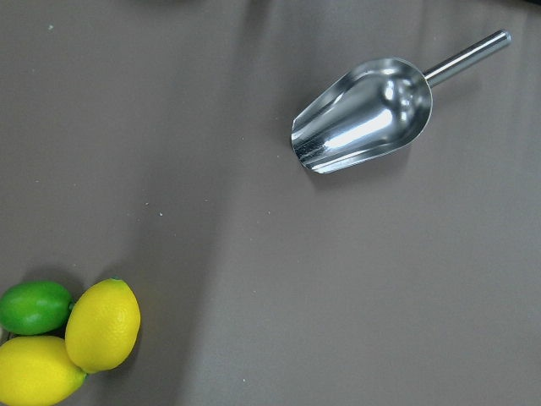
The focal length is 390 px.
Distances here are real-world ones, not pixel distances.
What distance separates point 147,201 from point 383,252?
26.5 cm

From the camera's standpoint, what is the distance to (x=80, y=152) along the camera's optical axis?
43.2cm

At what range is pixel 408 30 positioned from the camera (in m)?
0.445

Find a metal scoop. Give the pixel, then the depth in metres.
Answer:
[364, 117], 0.415 metres

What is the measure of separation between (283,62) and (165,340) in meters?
0.333

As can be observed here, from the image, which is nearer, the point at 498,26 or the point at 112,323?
the point at 112,323

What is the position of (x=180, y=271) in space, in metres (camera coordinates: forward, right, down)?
(0.425, -0.099, 0.076)

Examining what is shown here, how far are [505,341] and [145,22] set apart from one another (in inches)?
20.99

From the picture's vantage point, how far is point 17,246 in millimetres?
424

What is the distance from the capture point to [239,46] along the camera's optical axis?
44.1 cm

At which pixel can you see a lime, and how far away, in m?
(34, 306), 0.377 m

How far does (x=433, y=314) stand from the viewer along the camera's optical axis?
42.6 cm

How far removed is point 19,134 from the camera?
0.432 m

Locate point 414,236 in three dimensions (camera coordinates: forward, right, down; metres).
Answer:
(0.431, 0.158, 0.038)

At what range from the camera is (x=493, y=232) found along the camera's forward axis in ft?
1.416

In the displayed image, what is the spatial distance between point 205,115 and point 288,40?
12.7 cm

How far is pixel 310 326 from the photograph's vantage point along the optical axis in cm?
42.4

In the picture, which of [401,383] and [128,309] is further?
[401,383]
